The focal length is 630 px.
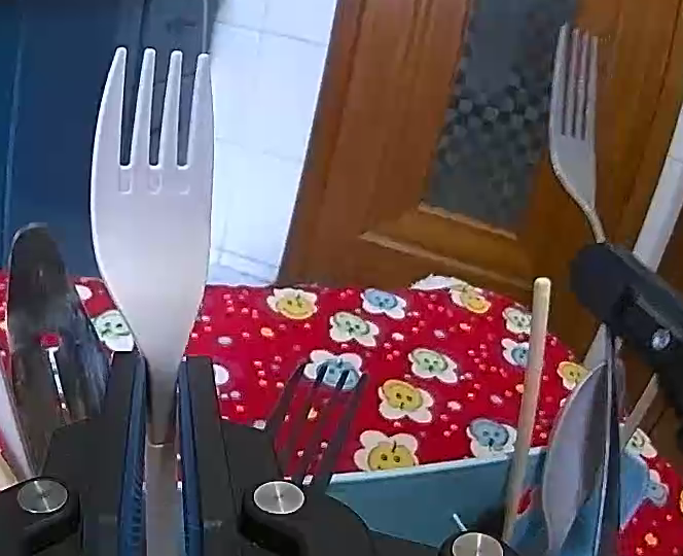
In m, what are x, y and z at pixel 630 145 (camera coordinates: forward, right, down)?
(1.394, 0.709, -0.285)

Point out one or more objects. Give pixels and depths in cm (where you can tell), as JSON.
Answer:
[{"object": "caddy", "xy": [419, 486], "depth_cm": 17.5}, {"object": "knife", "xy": [43, 326], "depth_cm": 11.4}, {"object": "spoon", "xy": [583, 471], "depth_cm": 19.0}, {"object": "black fork", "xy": [321, 409], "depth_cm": 33.5}, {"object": "single wooden stick", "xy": [528, 400]}]

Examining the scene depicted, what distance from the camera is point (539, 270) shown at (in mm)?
1552

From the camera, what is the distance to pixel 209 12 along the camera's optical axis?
1.432m

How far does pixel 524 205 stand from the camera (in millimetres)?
1506

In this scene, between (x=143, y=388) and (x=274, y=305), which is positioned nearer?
(x=143, y=388)

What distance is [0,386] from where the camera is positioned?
107 millimetres

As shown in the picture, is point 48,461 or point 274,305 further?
point 274,305

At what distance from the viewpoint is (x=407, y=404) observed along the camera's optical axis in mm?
371

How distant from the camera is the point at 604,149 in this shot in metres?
1.412

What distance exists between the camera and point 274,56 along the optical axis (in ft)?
4.786

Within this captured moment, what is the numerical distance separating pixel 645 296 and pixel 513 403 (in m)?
0.256

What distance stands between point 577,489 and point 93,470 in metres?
0.161

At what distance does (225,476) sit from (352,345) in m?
0.324

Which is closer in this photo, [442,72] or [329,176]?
[442,72]

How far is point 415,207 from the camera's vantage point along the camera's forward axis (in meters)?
1.544

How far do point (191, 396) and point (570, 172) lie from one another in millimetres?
137

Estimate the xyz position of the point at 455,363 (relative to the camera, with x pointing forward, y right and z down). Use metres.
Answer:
(0.427, 0.079, 0.058)
